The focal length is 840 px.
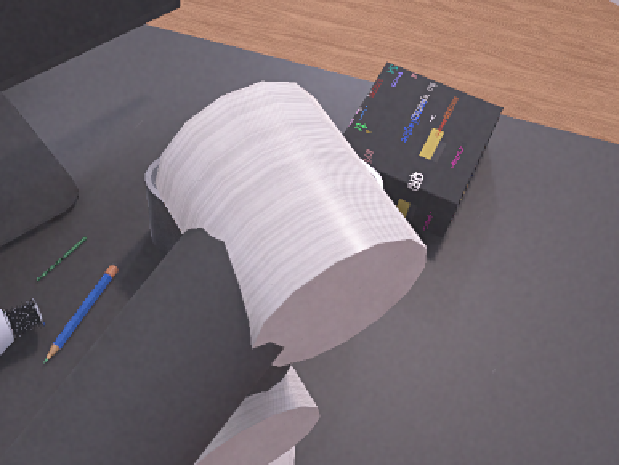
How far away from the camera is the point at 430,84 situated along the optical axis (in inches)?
31.36

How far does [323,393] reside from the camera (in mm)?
670

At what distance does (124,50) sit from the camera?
0.85m

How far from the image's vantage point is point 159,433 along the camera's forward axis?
34.5 cm

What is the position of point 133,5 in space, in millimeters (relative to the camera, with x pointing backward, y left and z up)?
(-732, 152, 196)

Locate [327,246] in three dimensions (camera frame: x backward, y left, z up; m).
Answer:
(-0.341, -0.007, -0.006)

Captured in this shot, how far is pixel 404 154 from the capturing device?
747 millimetres

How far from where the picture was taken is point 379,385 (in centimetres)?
67.9

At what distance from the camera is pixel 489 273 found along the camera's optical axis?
2.461 feet

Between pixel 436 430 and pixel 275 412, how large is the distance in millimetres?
250

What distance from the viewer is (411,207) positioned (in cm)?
75.2

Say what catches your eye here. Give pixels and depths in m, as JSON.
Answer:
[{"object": "box", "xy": [422, 143], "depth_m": 0.756}, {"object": "pencil", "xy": [82, 311], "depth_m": 0.680}]

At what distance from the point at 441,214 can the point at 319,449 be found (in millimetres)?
233

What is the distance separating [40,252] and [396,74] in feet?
1.19
